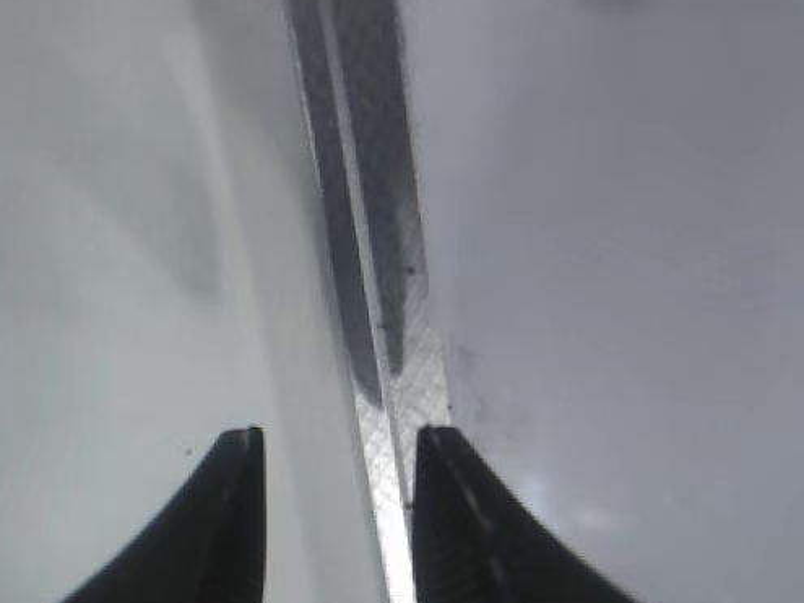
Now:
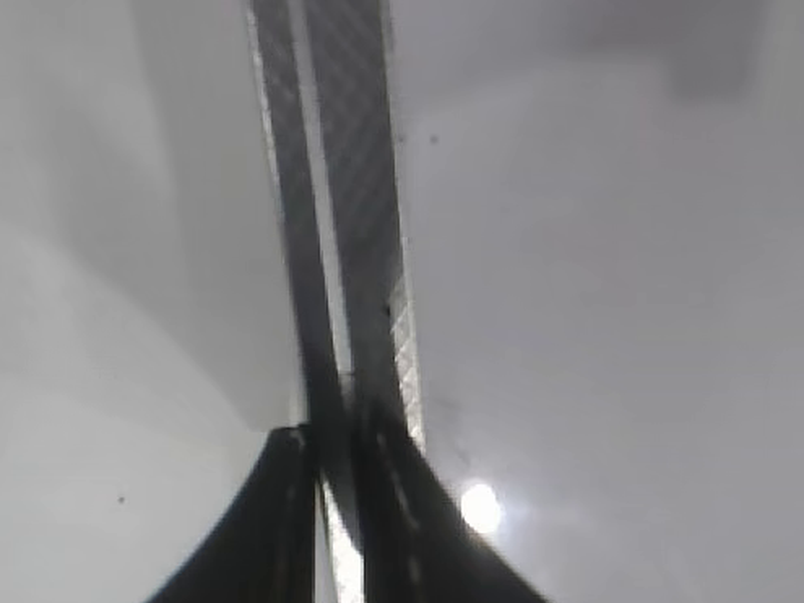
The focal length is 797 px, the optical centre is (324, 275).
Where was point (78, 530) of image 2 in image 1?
[155, 472]
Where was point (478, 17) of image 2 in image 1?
[479, 27]
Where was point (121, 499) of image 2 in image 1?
[190, 444]
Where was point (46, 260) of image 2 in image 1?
[134, 235]
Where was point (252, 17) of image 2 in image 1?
[299, 33]
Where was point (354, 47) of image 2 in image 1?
[381, 54]
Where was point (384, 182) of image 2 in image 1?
[407, 164]
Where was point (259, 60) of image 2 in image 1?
[305, 68]
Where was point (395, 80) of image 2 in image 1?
[414, 80]
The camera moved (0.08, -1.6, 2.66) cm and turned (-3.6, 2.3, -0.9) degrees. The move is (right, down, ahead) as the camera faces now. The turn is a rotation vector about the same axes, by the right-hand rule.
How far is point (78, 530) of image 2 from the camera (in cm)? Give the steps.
Match in image 1: (155, 472)
Lens distortion: small
Corrected for the turn = (155, 472) rotated by (3.6, -2.3, 0.9) degrees = (121, 418)
Disparity in y = 418 - 530 = -112 px
Pixels from centre = 418 - 275 = 143 px
Depth = (focal length × move down - pixels from centre × move ahead) / disparity = (797 × (-1.6) - 143 × 2.66) / (-112) = (-1275.2 - 380.38) / (-112) = -1655.58 / (-112) = 14.8 cm
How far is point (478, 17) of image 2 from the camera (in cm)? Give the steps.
Match in image 1: (479, 27)
Lens distortion: small
Corrected for the turn = (479, 27) rotated by (3.6, -2.3, 0.9) degrees = (453, -25)
Disparity in y = -25 - 17 = -42 px
Pixels from centre = -25 - 275 = -300 px
Depth = (focal length × move down - pixels from centre × move ahead) / disparity = (797 × (-1.6) - (-300) × 2.66) / (-42) = (-1275.2 - (-798)) / (-42) = -477.2 / (-42) = 11.4 cm
